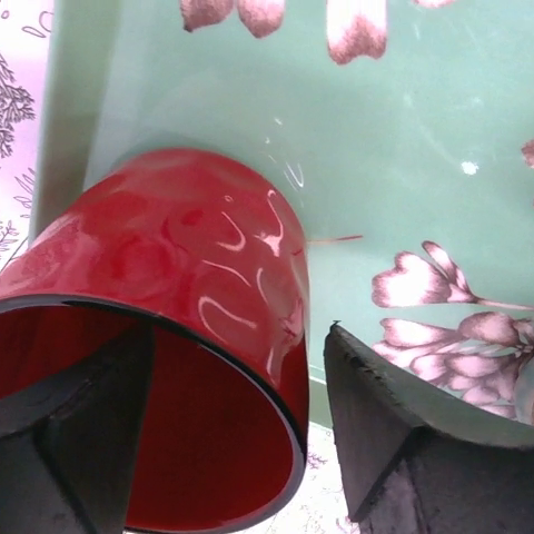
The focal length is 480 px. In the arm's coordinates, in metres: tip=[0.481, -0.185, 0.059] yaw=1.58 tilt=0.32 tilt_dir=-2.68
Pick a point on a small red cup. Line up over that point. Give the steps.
Small red cup: pixel (174, 247)
Where the gripper would land: (253, 262)
Error right in the picture ≈ -0.011 m
Error up in the picture ≈ 0.043 m
Picture right, in the arm's axes = (cos(yaw), sin(yaw)) = (cos(1.58), sin(1.58)) = (-0.009, 1.000)
Picture up, in the arm's axes = (-sin(yaw), cos(yaw)) = (-1.000, -0.009)
Move = error right × picture right + error up × picture up = -0.011 × (-0.009, 1.000) + 0.043 × (-1.000, -0.009) = (-0.043, -0.011) m
Target = tip + move = (0.481, -0.185) + (-0.043, -0.011) = (0.438, -0.196) m
Length of the move = √((-0.043)² + (-0.011)²) = 0.044 m
Lined up to begin with (within 0.02 m)? 0.044 ≥ 0.02, so no
